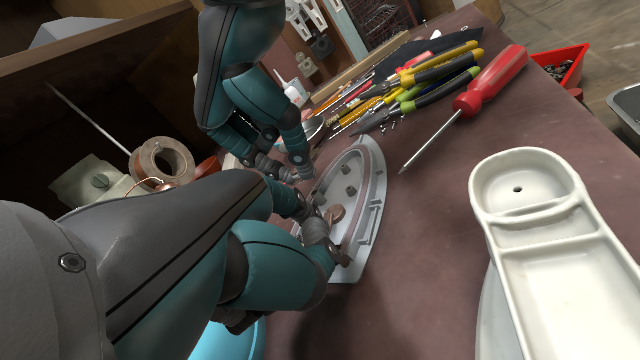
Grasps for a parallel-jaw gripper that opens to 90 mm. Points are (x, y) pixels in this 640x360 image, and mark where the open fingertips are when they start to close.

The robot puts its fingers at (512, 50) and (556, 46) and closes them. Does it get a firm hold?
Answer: No

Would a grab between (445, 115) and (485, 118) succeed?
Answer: Yes

